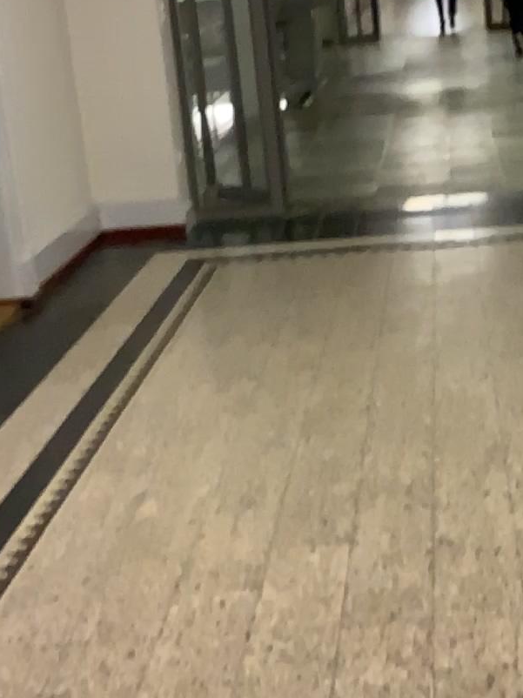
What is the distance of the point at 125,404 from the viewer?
4691mm

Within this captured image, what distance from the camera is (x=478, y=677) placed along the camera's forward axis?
279 cm

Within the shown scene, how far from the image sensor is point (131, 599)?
3306 mm

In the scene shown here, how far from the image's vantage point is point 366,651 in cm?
295

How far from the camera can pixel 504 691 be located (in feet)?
8.95

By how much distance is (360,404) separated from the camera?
14.8 ft
